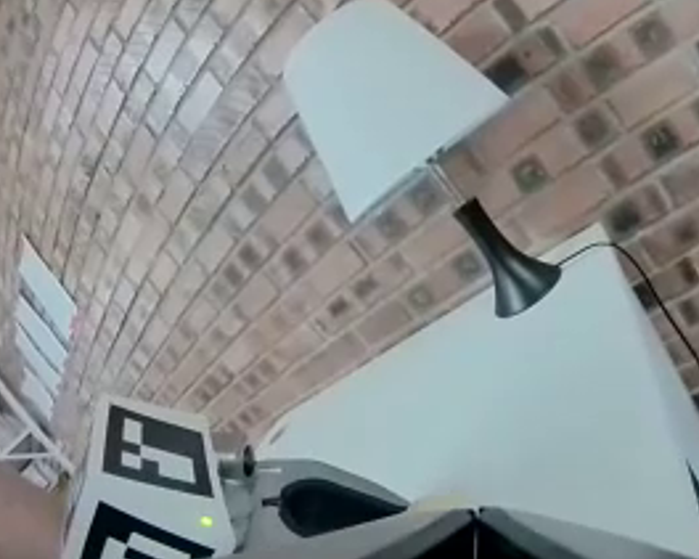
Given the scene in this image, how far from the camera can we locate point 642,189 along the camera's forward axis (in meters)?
0.42

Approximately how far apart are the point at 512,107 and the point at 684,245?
302 mm

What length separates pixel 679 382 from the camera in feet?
1.50

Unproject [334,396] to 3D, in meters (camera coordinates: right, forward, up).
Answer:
(-0.032, 0.735, -0.213)

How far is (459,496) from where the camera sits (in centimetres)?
24.7

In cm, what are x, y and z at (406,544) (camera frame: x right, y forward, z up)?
(1.0, 7.9, -5.9)

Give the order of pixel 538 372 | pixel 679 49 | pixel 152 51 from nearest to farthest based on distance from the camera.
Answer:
1. pixel 538 372
2. pixel 679 49
3. pixel 152 51

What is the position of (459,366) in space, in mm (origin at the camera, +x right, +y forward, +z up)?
(120, 428, -98)

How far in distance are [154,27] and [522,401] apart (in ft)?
2.70

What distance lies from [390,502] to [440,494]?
51 millimetres

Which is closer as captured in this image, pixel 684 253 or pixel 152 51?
pixel 684 253

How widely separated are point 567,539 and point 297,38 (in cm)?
65.1

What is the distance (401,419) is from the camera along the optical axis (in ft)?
1.41

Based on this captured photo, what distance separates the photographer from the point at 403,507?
0.766 feet

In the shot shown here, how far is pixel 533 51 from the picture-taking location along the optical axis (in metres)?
0.43

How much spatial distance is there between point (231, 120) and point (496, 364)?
0.57 meters

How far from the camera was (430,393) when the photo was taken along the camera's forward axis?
0.43 metres

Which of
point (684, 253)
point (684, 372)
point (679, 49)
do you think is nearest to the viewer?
point (679, 49)

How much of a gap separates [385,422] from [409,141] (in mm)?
311

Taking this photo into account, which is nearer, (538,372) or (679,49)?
(538,372)

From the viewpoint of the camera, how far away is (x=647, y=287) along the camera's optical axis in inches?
17.95

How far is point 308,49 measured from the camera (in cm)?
37.2

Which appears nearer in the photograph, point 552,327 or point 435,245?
point 552,327
